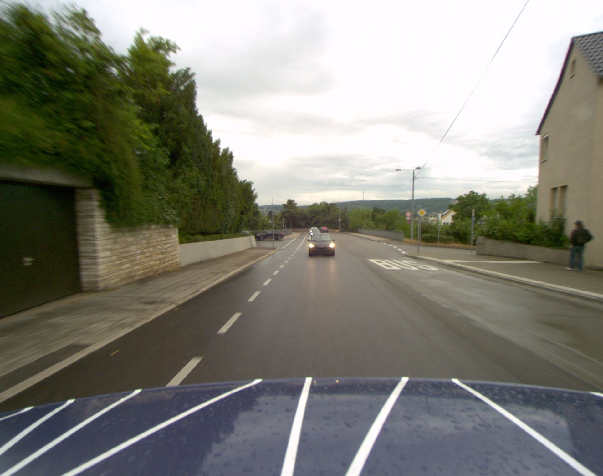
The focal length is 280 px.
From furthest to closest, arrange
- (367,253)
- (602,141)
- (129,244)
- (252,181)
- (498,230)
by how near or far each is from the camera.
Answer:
1. (252,181)
2. (367,253)
3. (498,230)
4. (602,141)
5. (129,244)

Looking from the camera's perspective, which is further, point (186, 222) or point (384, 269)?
point (186, 222)

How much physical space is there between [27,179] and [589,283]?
46.4 feet

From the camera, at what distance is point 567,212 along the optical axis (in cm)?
1272

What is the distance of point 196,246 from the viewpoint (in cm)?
1364

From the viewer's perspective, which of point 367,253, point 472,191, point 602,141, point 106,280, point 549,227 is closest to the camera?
point 106,280

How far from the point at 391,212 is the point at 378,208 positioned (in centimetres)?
654

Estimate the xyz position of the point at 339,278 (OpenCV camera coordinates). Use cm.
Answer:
(133, 141, 984)

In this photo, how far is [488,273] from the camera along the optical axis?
33.2ft

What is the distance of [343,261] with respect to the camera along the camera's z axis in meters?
15.4

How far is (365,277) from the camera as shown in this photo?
1015 centimetres

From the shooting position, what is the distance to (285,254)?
66.5 feet

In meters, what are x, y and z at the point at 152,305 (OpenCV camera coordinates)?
(-3.44, 1.55, 6.74)

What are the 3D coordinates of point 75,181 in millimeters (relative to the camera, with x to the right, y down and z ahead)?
(-4963, -1244, 6412)

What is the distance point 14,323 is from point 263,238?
3674 centimetres

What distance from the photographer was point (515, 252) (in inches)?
578

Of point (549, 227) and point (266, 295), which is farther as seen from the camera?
point (549, 227)

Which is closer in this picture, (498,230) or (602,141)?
(602,141)

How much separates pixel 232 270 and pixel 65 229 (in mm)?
5787

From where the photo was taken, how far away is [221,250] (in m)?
17.0

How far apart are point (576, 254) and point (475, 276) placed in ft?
12.1

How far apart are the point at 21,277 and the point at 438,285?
33.5 ft

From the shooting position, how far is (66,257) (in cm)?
683
